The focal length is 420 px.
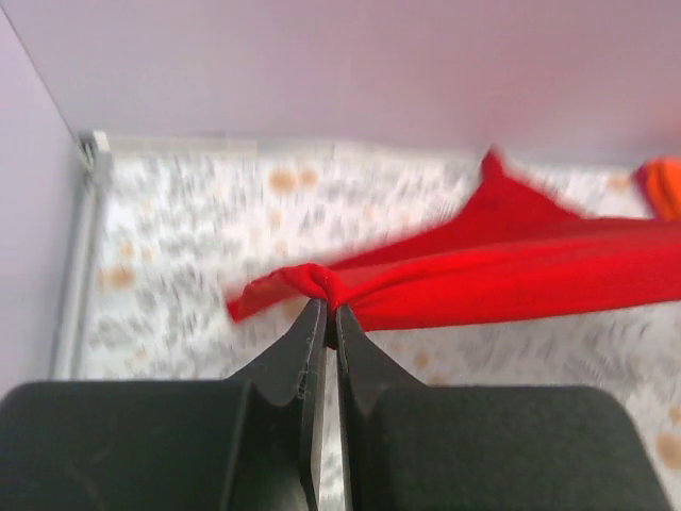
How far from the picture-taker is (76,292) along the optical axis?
0.517 m

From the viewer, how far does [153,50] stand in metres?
0.497

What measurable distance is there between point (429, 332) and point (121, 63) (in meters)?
0.519

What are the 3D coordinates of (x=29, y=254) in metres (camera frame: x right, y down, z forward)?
(-0.334, -0.005, 0.455)

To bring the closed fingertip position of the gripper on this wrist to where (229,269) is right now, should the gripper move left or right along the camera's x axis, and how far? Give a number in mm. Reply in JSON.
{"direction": "left", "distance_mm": 134}

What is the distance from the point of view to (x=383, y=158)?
68.3 centimetres

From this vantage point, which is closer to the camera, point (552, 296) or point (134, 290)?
point (552, 296)

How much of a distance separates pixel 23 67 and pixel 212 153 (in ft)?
0.785

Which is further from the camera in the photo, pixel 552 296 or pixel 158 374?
pixel 158 374

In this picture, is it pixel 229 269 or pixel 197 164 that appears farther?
pixel 197 164

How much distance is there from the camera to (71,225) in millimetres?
565

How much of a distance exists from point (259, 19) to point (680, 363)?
75.5cm

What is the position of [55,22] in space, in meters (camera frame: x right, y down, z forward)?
(-0.302, -0.258, 0.451)

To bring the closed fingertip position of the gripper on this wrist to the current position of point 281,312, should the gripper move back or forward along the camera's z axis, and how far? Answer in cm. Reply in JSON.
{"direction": "forward", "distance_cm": 38.9}

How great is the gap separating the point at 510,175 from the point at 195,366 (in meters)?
0.588

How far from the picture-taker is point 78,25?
17.95 inches

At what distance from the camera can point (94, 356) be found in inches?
18.73

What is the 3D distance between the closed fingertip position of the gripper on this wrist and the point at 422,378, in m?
0.424

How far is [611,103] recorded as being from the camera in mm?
663

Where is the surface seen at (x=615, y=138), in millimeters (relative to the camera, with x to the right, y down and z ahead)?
(511, -217, 743)

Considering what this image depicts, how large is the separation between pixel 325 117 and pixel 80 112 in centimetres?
34.1

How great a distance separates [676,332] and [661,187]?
10.15 inches

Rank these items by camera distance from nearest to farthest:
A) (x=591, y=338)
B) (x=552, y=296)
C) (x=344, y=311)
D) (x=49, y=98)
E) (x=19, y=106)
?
1. (x=344, y=311)
2. (x=552, y=296)
3. (x=19, y=106)
4. (x=49, y=98)
5. (x=591, y=338)

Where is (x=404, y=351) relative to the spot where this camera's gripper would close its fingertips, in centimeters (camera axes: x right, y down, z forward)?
(9.6, 10.3, 39.5)

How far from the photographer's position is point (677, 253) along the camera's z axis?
237 mm

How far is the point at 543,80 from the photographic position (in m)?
0.605

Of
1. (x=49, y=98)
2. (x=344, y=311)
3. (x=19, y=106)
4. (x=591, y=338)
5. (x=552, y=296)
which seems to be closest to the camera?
(x=344, y=311)
